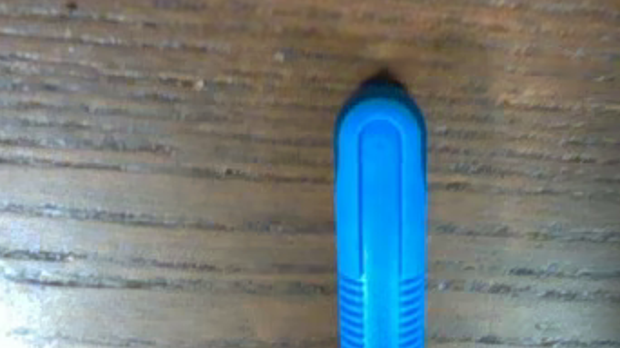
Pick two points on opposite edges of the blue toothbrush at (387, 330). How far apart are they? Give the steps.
True size ≈ 1.0 cm
Edges: (339, 330), (423, 330)
Size in the image = 423 − 339 = 84 px
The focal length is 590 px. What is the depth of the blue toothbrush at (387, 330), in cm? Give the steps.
Depth = focal length × true size ÷ size in the image = 590 × 1.0 ÷ 84 = 7.0 cm
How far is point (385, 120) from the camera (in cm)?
6.8
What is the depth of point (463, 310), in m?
0.084
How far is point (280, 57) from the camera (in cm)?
6.8
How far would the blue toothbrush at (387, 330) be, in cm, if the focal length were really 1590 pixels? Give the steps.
Depth = focal length × true size ÷ size in the image = 1590 × 1.0 ÷ 84 = 18.9 cm
